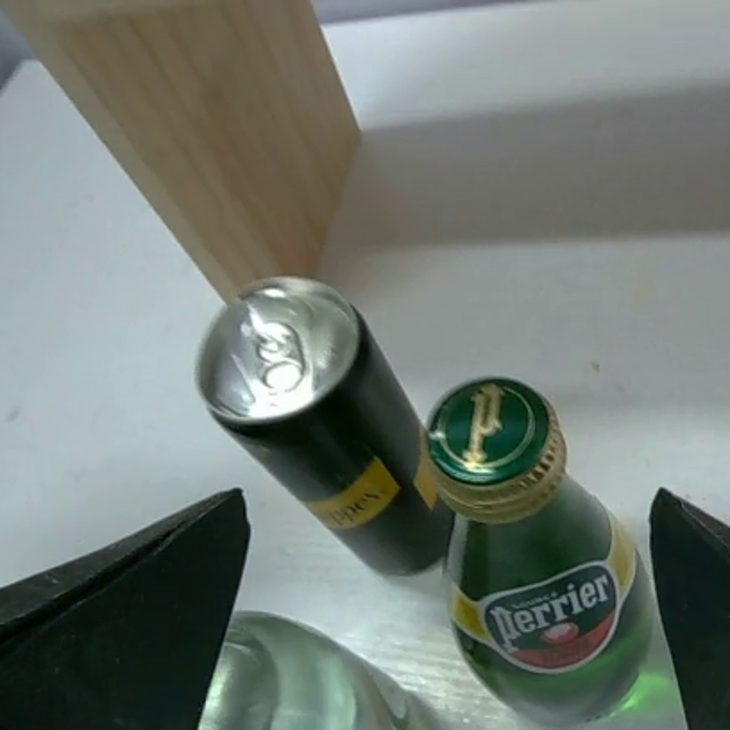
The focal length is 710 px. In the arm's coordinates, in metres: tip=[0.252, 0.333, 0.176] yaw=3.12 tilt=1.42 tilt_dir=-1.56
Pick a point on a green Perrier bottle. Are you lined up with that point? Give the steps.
Green Perrier bottle: pixel (537, 555)
Where the gripper would land if lowered vertically: (445, 512)
Gap right in the picture ≈ 0.016 m
Gap up in the picture ≈ -0.004 m
Picture right, in the arm's axes = (cos(yaw), sin(yaw)) = (cos(3.12), sin(3.12)) = (-1.000, 0.022)
Picture up, in the arm's axes = (-sin(yaw), cos(yaw)) = (-0.022, -1.000)
Move = gap right × picture right + gap up × picture up = 0.016 × (-1.000, 0.022) + (-0.004) × (-0.022, -1.000) = (-0.016, 0.004) m
Target = tip + move = (0.252, 0.333) + (-0.016, 0.004) = (0.236, 0.337) m
Length of the move = √((-0.016)² + 0.004²) = 0.016 m
Lined up (within 0.02 m)? 0.016 < 0.02, so yes
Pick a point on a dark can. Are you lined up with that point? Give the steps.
Dark can: pixel (322, 430)
Where the gripper would land if lowered vertically: (445, 512)
Gap right in the picture ≈ -0.050 m
Gap up in the picture ≈ 0.047 m
Picture right, in the arm's axes = (cos(yaw), sin(yaw)) = (cos(3.12), sin(3.12)) = (-1.000, 0.022)
Picture up, in the arm's axes = (-sin(yaw), cos(yaw)) = (-0.022, -1.000)
Move = gap right × picture right + gap up × picture up = -0.050 × (-1.000, 0.022) + 0.047 × (-0.022, -1.000) = (0.049, -0.048) m
Target = tip + move = (0.252, 0.333) + (0.049, -0.048) = (0.301, 0.285) m
Length of the move = √(0.049² + (-0.048)²) = 0.069 m
Lined up (within 0.02 m)? 0.069 ≥ 0.02, so no
